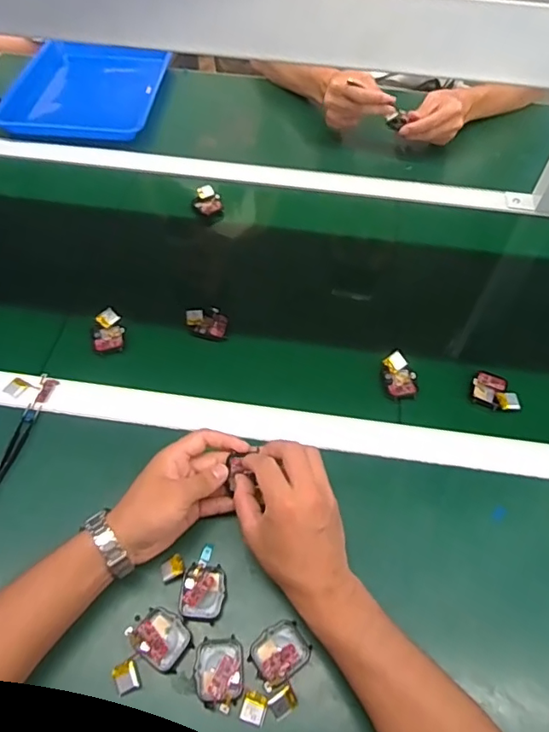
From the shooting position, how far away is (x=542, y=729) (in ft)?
1.36

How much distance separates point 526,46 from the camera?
0.27 meters

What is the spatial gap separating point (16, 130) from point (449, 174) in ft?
2.30

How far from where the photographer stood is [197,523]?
499mm

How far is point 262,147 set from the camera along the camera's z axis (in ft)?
3.40

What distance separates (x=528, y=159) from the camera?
2.835 feet

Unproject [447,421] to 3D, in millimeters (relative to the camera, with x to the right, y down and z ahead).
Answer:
(192, 61, 580)

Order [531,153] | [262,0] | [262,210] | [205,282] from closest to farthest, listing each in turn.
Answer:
[262,0]
[531,153]
[262,210]
[205,282]

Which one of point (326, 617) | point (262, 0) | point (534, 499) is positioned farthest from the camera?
point (534, 499)

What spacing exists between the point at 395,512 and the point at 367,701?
0.567ft

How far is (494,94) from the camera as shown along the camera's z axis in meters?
0.86

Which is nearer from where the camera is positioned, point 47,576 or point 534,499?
point 47,576

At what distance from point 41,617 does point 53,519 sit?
11.1cm

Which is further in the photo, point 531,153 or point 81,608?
point 531,153

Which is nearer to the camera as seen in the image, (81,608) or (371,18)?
(371,18)

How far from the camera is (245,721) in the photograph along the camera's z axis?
40.7cm

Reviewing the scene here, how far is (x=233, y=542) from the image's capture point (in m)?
0.49

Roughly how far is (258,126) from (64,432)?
2.408ft

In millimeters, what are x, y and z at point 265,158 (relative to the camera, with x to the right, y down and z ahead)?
(-18, -414, 1045)

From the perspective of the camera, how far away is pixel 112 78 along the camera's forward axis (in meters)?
1.00

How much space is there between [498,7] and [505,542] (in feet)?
1.46

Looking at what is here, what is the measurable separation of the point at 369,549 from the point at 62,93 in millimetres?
959

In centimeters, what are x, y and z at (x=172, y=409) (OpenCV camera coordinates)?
(-11.1, 4.7, 57.4)
